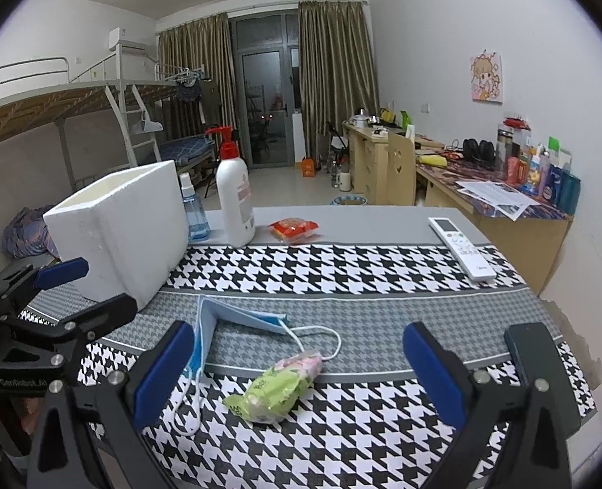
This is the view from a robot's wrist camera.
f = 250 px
pixel [225, 117] depth value: 3.34 meters
3D dist pixel [225, 117] to pixel [380, 440]: 3.98 meters
pixel [493, 295] depth beyond pixel [380, 440]: 0.12 meters
farther from lens, pixel [172, 89] or pixel [371, 253]: pixel [172, 89]
pixel [454, 179] range from camera: 0.73 meters
estimated depth of pixel [290, 142]: 3.71 meters
